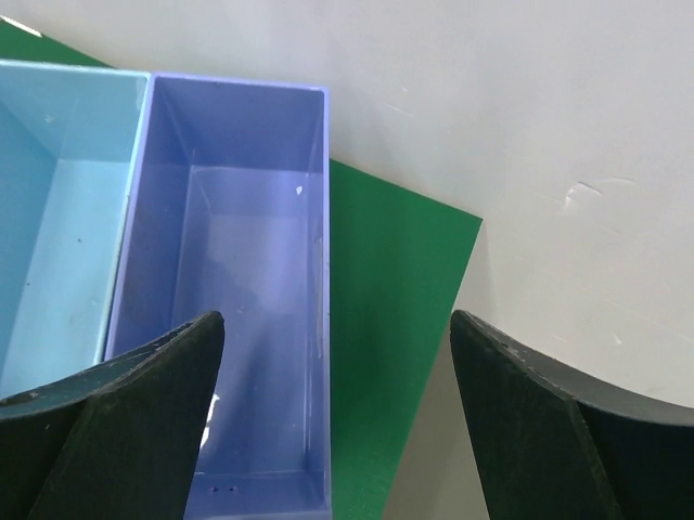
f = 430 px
the purple bin at (240, 272) depth (from camera)	21.8 centimeters.
point (112, 163) depth	23.5 centimeters.
farther from lens, point (629, 365) or point (146, 59)	Point (629, 365).
measured depth of point (509, 208)	23.1 centimeters.
point (666, 499) depth	5.6 centimeters.
point (4, 333) ↔ the purple bin at (240, 272) distance	11.2 centimeters.
depth of point (380, 467)	20.1 centimeters.
